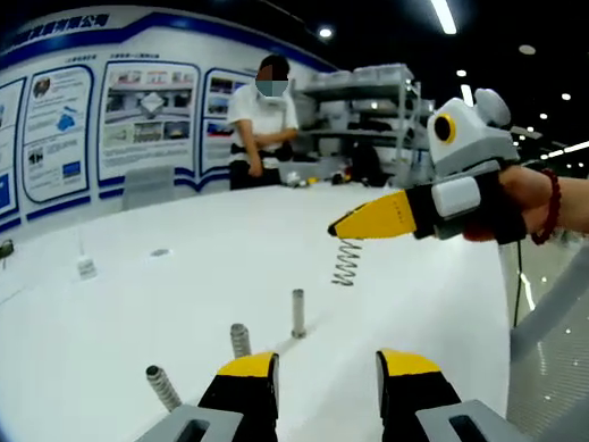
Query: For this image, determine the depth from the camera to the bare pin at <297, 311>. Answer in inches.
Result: 9.2in
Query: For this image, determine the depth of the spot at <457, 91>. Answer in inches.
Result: 133.5in
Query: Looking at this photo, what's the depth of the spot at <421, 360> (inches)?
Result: 3.1in
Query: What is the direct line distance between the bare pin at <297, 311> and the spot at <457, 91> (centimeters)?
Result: 516.7cm
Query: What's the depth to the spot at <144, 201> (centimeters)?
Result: 149.7cm
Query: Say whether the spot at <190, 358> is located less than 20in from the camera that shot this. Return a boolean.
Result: true
